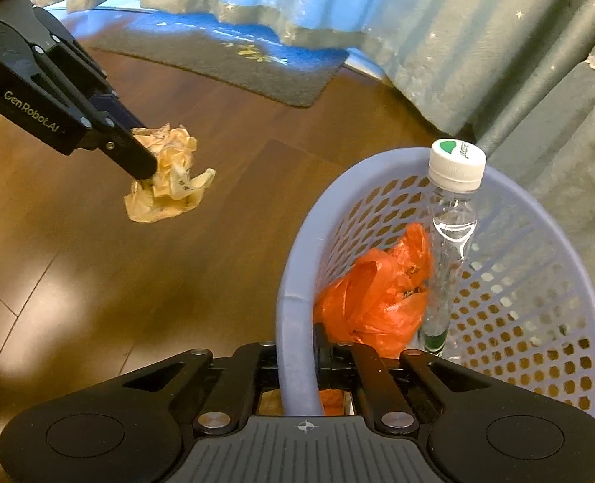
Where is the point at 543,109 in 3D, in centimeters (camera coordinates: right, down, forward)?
(38.3, -21.6, 33.7)

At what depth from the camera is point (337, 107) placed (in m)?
0.532

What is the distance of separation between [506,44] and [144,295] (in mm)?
674

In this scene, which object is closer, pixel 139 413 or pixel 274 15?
pixel 139 413

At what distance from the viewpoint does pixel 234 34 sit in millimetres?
610

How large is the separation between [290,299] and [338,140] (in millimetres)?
429

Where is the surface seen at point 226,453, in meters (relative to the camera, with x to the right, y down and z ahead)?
(-0.013, 0.038, 0.045)

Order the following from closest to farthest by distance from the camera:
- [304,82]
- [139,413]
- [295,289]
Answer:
[139,413], [295,289], [304,82]

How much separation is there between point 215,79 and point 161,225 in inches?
12.71

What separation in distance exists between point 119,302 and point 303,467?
0.895ft

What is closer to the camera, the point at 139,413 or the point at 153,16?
the point at 139,413

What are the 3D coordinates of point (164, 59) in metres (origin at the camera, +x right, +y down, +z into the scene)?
(-0.263, -0.362, 0.492)

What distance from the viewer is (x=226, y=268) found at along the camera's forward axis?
12.01 inches

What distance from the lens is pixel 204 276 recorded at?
294mm

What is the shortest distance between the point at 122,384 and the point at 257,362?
0.126 ft

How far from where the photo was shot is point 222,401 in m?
0.060

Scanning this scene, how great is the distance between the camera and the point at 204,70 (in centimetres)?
49.6

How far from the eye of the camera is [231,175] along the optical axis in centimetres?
37.3

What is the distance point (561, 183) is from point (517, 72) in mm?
308

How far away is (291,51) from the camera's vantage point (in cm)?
61.8

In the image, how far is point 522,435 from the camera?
0.041 metres

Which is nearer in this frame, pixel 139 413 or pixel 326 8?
pixel 139 413

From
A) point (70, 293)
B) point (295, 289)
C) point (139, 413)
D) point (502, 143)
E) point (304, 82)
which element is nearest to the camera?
point (139, 413)
